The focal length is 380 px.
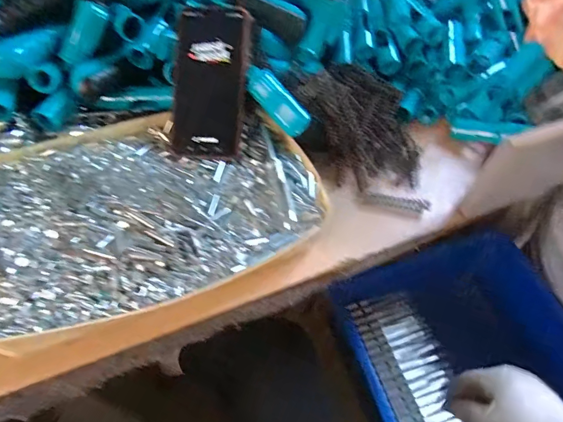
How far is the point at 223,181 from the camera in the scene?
15.66 inches

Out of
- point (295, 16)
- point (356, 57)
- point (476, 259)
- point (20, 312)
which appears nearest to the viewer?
point (20, 312)

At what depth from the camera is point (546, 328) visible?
0.567m

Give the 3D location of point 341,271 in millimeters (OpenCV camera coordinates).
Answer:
(62, 64, 402)

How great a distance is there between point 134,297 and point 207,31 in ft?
0.961

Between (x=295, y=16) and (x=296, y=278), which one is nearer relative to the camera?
(x=296, y=278)

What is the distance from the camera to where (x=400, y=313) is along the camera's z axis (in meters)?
0.641

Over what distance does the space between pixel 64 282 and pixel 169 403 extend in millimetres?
616

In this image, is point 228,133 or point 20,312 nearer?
point 20,312

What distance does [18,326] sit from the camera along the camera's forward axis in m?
0.277

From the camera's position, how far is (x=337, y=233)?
41.4 centimetres

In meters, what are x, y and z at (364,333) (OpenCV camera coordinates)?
(0.131, 0.194, 0.608)

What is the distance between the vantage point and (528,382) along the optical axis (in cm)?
36.2

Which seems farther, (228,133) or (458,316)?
(458,316)

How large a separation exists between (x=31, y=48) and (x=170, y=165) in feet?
0.707

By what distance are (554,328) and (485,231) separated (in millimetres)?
163

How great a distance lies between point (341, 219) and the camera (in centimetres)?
42.5

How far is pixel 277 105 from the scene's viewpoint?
0.413 metres

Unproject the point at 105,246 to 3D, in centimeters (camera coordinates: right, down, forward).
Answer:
(-15.0, 3.0, 31.5)

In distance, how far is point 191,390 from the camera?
0.791m

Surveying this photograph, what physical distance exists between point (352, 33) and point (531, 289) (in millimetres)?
459

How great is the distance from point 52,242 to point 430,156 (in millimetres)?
466

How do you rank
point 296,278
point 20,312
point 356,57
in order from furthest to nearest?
1. point 356,57
2. point 296,278
3. point 20,312
